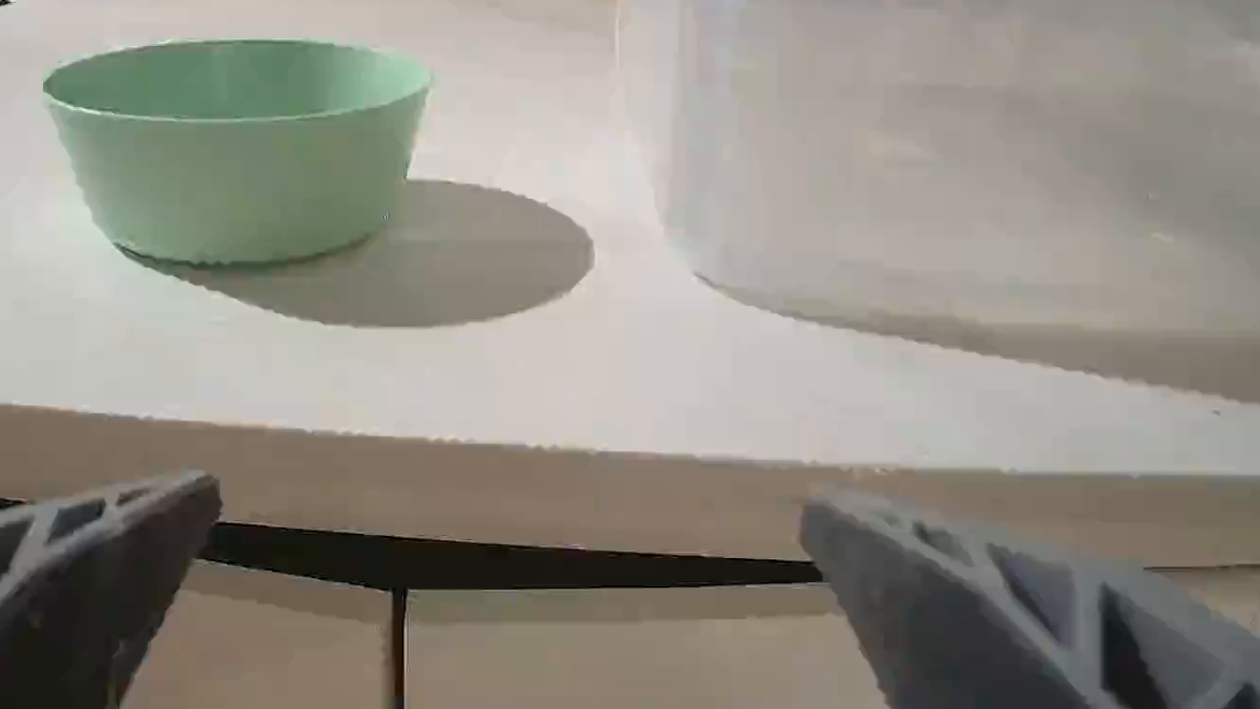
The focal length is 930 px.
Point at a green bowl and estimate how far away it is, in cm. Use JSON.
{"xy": [206, 148], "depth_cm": 23.7}
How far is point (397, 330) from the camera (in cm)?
23.6
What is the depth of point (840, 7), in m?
0.215
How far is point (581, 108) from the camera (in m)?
0.472
